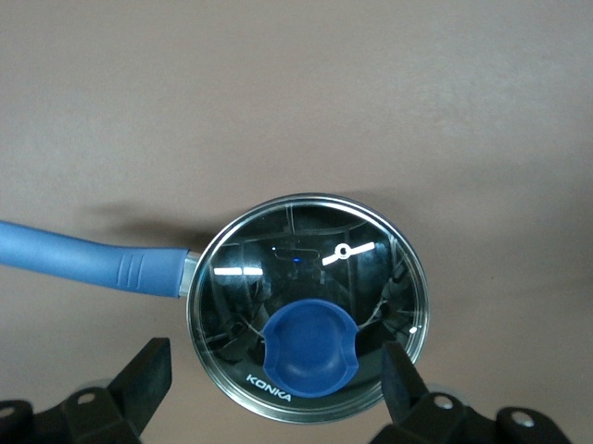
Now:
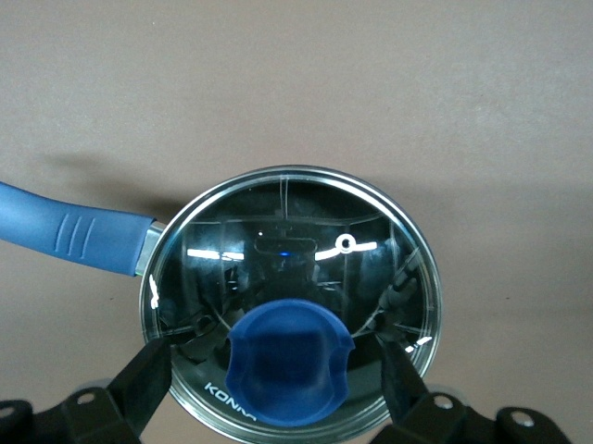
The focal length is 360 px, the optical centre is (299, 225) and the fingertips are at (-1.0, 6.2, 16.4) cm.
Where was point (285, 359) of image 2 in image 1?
[306, 346]
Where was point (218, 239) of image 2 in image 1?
[238, 257]
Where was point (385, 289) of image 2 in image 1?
[387, 282]
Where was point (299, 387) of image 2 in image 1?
[320, 367]
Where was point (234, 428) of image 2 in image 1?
[273, 411]
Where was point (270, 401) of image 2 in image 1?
[299, 380]
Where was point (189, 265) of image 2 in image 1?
[223, 283]
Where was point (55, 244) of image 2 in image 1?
[117, 280]
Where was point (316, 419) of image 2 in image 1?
[336, 388]
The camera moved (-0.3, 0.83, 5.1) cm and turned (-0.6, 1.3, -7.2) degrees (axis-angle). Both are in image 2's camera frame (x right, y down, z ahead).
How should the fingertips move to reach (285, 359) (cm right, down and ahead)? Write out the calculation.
Same point in image 1: (306, 346)
Lens distortion: small
Without the rotation = (306, 346) rotated by (0.6, -1.3, 7.2) degrees = (283, 341)
Parallax in y = 341 - 359 = -18 px
Pixels from centre = 341 - 225 = 116 px
Depth = (focal length * move down - pixels from centre * move ahead) / parallax = (360 * 0.83 - 116 * 5.1) / (-18) = (298.8 - 591.6) / (-18) = -292.8 / (-18) = 16.3 cm
Right of the camera = (x - centre x) * depth / focal length = (285 - 299) * 16.3 / 360 = -0.6 cm
Down from the camera = (y - centre y) * depth / focal length = (359 - 225) * 16.3 / 360 = 6.1 cm
Offset = (right, down, depth) - fingertips = (-0.6, 6.1, 16.3) - (-1.0, 6.2, 16.4) = (0.4, -0.1, -0.1) cm
Would closing now pinch that exact spot? yes
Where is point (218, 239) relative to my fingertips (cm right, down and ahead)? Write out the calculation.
Same point in image 1: (238, 257)
Lens distortion: small
Without the rotation = (238, 257) rotated by (0.6, -1.3, 7.2) degrees = (226, 245)
Parallax in x = 226 - 218 = 8 px, too small to triangulate
Depth by eye ~ 19.8 cm
Right of the camera = (x - centre x) * depth / focal length = (218 - 299) * 19.8 / 360 = -4.5 cm
Down from the camera = (y - centre y) * depth / focal length = (239 - 225) * 19.8 / 360 = 0.8 cm
Offset = (right, down, depth) - fingertips = (-4.5, 0.8, 19.8) - (-1.0, 6.2, 16.4) = (-3.5, -5.4, 3.4) cm
Would closing now pinch that exact spot? no
